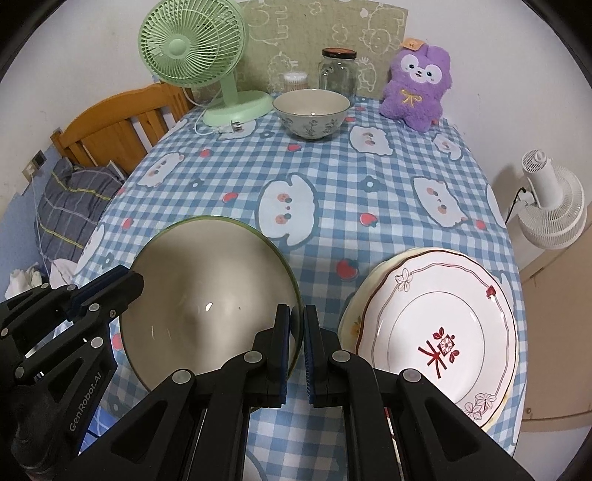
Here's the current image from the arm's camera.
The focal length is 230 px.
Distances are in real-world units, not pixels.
Going straight from the point at (x=289, y=395) to the point at (x=325, y=386) covers 5.5 inches.
Going straight from the point at (x=450, y=120) to the point at (x=297, y=333) covers 25.9 inches.
Going straight from the point at (x=303, y=83) to the point at (x=183, y=262) covers 18.3 inches.
The depth at the point at (x=178, y=324) is 6.2 inches.
Taking the point at (x=183, y=262) as the reference, the point at (x=450, y=120) is farther away by 10.7 inches.
The point at (x=297, y=333) has a depth from the camera of 4.6 inches.
